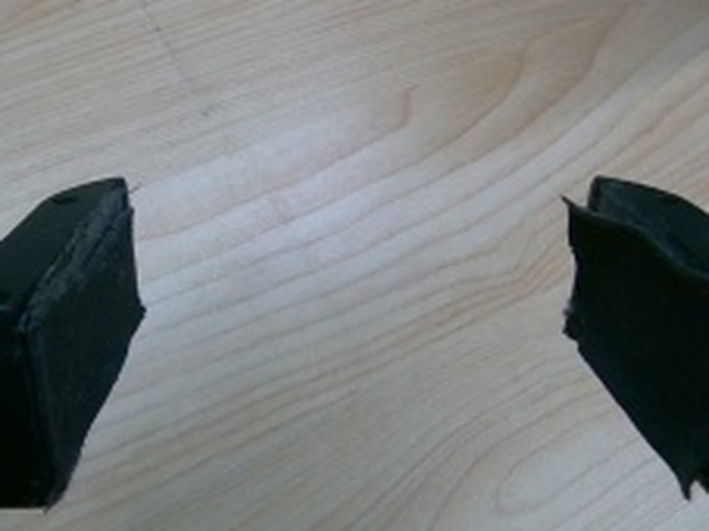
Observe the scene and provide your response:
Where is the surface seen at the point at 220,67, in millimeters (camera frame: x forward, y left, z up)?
(233, 47, 70)

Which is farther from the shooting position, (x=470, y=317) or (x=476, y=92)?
(x=476, y=92)

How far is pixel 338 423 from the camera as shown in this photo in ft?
0.611

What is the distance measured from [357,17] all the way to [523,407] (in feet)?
0.501

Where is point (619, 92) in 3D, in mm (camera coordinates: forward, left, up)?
(258, -99, 65)

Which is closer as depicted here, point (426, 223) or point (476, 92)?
point (426, 223)

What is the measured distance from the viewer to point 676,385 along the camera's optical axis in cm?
8.7

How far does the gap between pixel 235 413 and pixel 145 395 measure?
0.025 m

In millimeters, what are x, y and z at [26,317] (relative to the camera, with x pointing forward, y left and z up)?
(70, 35, -6)

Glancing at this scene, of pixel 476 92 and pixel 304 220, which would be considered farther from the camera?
pixel 476 92

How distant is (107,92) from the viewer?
220 millimetres

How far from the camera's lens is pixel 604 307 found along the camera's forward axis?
0.101 m

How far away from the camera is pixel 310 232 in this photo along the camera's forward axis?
21.0cm

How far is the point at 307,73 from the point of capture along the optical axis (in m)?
0.238

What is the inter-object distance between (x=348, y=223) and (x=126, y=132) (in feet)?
0.255

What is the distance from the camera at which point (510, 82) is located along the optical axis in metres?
0.251

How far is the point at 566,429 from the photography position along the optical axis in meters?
0.197

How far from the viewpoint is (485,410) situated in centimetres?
19.5

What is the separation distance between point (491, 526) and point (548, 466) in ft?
0.077

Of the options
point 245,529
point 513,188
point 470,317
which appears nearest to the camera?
point 245,529

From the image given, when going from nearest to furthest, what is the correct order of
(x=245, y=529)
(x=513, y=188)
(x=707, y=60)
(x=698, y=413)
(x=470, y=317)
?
(x=698, y=413) < (x=245, y=529) < (x=470, y=317) < (x=513, y=188) < (x=707, y=60)

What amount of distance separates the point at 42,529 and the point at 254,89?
0.149 m

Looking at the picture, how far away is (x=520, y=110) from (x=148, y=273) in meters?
0.142
